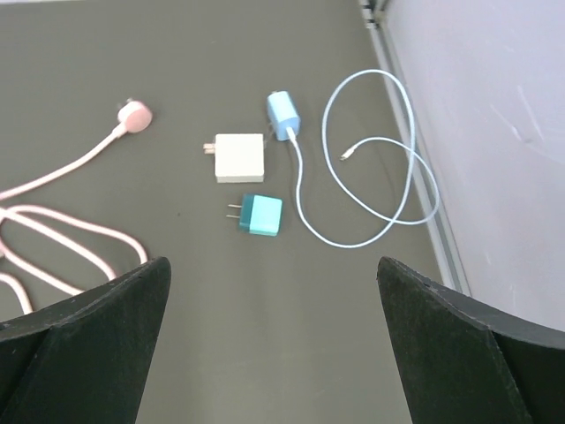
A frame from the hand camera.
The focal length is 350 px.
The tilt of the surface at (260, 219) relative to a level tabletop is 1°.
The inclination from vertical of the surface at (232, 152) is 89°.
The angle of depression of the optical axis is 71°.
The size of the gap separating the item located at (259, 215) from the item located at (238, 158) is 2.2 centimetres.
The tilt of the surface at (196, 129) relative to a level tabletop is 0°.
